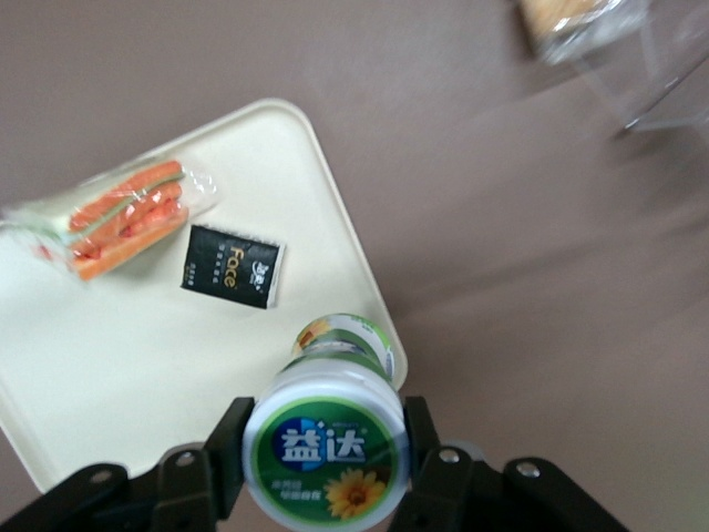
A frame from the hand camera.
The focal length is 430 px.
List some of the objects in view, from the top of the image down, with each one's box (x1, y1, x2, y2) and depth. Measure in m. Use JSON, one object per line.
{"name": "clear plastic container", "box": [574, 0, 709, 131], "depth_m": 0.319}
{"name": "white tray", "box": [0, 100, 407, 491], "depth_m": 0.388}
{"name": "wrapped sandwich", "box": [3, 160, 195, 280], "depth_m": 0.294}
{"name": "black tissue packet", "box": [182, 225, 282, 308], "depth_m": 0.334}

